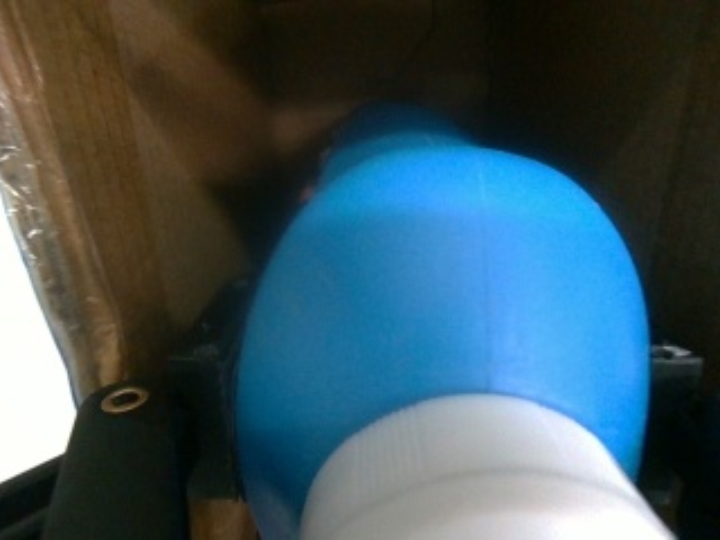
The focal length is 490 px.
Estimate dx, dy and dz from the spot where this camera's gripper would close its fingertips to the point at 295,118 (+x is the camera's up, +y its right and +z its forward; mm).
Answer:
(73, -37, 95)

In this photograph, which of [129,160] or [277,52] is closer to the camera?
[129,160]

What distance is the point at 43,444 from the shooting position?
296 mm

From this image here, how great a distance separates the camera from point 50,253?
6.0 cm

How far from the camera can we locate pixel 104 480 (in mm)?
60

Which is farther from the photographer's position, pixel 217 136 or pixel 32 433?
pixel 32 433

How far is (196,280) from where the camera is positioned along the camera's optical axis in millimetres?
90

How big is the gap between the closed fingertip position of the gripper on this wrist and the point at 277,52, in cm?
13.6

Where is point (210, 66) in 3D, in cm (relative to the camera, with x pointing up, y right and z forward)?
(4.3, -3.2, 10.3)

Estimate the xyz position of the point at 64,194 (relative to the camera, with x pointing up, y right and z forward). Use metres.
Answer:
(0.009, -0.037, 0.060)

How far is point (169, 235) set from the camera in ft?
0.301

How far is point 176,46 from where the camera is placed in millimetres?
99

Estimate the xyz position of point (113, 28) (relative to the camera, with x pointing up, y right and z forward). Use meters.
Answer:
(0.037, -0.038, 0.074)

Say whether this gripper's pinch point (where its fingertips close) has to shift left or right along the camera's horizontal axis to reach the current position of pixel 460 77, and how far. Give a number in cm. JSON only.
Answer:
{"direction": "right", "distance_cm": 3.2}

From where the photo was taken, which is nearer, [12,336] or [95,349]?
[95,349]

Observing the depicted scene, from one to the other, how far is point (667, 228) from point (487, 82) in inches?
5.72

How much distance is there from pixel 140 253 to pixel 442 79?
16.2 centimetres

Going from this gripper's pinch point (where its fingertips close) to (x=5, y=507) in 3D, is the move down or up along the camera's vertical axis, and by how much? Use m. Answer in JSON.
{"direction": "down", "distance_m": 0.028}

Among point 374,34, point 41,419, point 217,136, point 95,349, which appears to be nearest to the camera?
point 95,349

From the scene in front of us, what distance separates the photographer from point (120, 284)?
0.073m

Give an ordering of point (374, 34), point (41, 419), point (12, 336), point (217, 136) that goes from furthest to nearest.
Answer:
1. point (41, 419)
2. point (12, 336)
3. point (374, 34)
4. point (217, 136)

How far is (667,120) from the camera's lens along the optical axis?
85 mm

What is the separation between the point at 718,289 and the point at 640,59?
0.040 metres

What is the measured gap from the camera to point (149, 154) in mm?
85

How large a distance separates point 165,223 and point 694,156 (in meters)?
0.091

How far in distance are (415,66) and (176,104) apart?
130 mm
